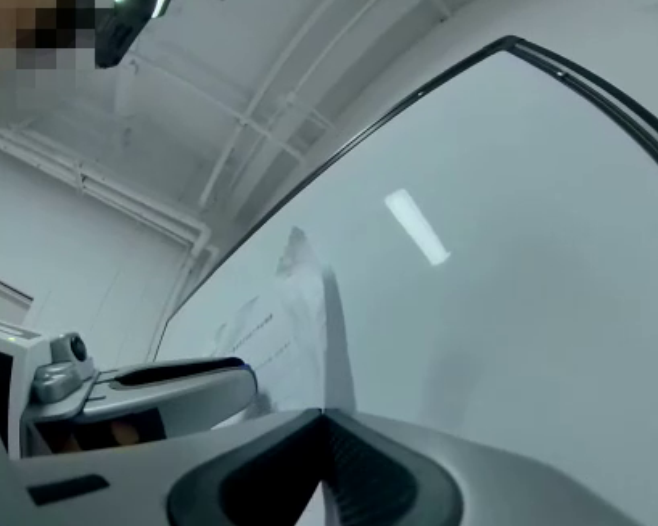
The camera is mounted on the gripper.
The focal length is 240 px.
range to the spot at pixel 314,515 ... 4.0 inches.
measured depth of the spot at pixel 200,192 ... 94.8 inches.
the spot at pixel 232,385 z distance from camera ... 5.0 inches.
